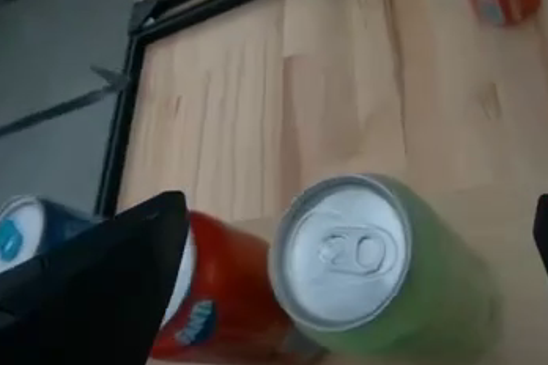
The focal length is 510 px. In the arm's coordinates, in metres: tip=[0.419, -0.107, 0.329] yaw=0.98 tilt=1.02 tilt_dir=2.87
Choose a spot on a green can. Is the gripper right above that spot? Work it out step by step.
Green can: at (364, 271)
Where the gripper would land: (515, 361)
Error right in the image ≈ -0.026 m
Error up in the image ≈ 0.012 m
Image right, in the arm's axes = (cos(yaw), sin(yaw)) = (cos(0.98), sin(0.98)) = (0.557, 0.830)
Image up, in the arm's axes = (-sin(yaw), cos(yaw)) = (-0.830, 0.557)
Move = error right × image right + error up × image up = -0.026 × (0.557, 0.830) + 0.012 × (-0.830, 0.557) = (-0.024, -0.015) m
Goal = tip + move = (0.419, -0.107) + (-0.024, -0.015) = (0.395, -0.122) m
Length of the move = √((-0.024)² + (-0.015)²) = 0.028 m
Lined up (within 0.02 m)? 0.028 ≥ 0.02, so no
